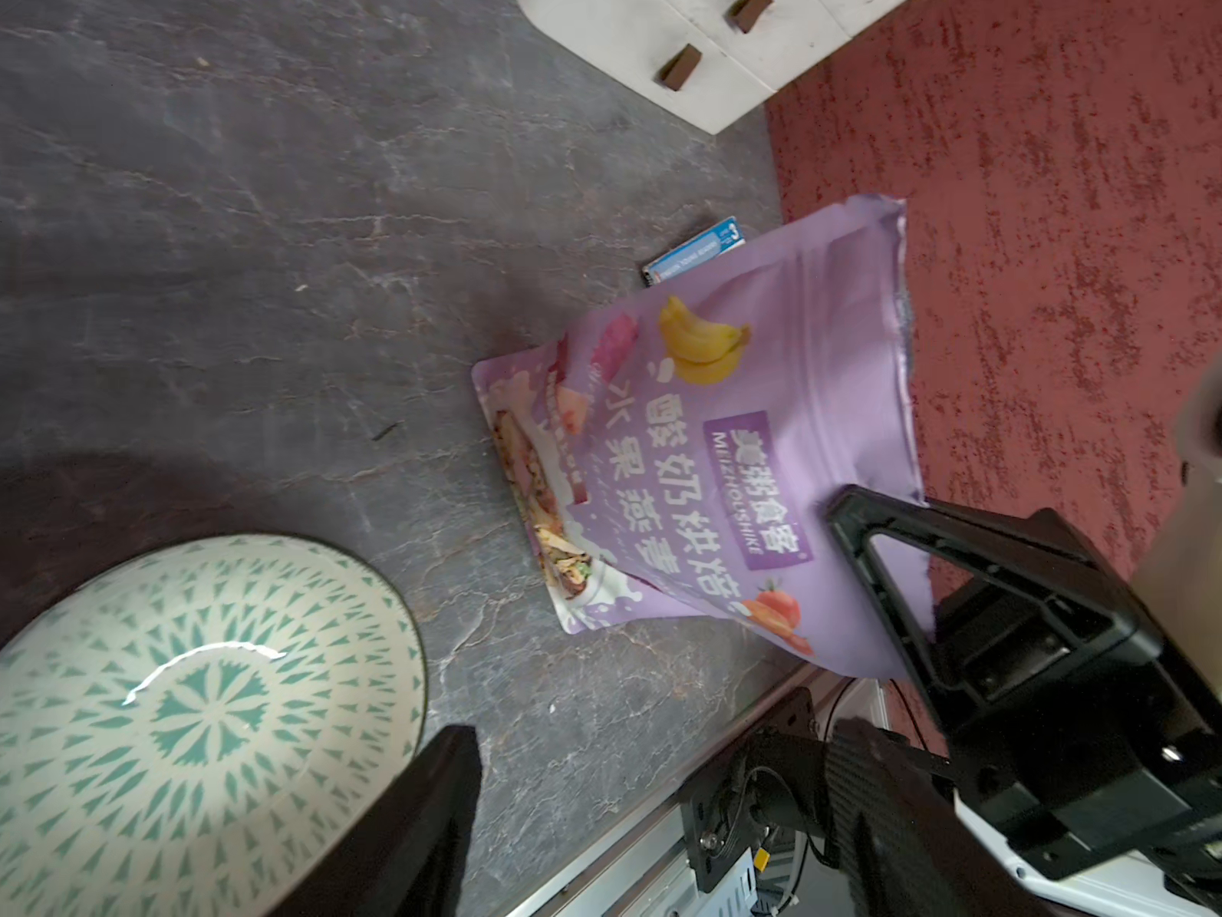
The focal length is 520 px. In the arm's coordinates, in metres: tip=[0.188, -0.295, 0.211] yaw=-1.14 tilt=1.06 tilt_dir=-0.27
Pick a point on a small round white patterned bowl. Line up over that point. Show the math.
Small round white patterned bowl: pixel (187, 727)
Spot straight below the gripper: (318, 669)
Offset right in the picture ~ -0.037 m
Offset up in the picture ~ -0.016 m
Picture right, in the arm's axes = (cos(yaw), sin(yaw)) = (cos(-1.14), sin(-1.14)) = (0.418, -0.909)
Picture up, in the arm's axes = (-sin(yaw), cos(yaw)) = (0.909, 0.418)
Move = offset right * picture right + offset up * picture up = -0.037 * (0.418, -0.909) + (-0.016) * (0.909, 0.418) = (-0.030, 0.027) m
New position = tip + move = (0.188, -0.295) + (-0.030, 0.027) = (0.158, -0.268) m
Length of the move = sqrt((-0.030)**2 + 0.027**2) = 0.040 m
Lined up before moving (within 0.02 m)? 0.040 >= 0.02, so no
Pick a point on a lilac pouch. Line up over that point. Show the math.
Lilac pouch: pixel (683, 429)
Spot straight below the gripper: (318, 669)
Offset right in the picture ~ 0.072 m
Offset up in the picture ~ 0.084 m
Picture right, in the arm's axes = (cos(yaw), sin(yaw)) = (cos(-1.14), sin(-1.14)) = (0.418, -0.909)
Picture up, in the arm's axes = (-sin(yaw), cos(yaw)) = (0.909, 0.418)
Move = offset right * picture right + offset up * picture up = 0.072 * (0.418, -0.909) + 0.084 * (0.909, 0.418) = (0.106, -0.030) m
New position = tip + move = (0.188, -0.295) + (0.106, -0.030) = (0.294, -0.325) m
Length of the move = sqrt(0.106**2 + (-0.030)**2) = 0.110 m
Lined up before moving (within 0.02 m)? 0.110 >= 0.02, so no
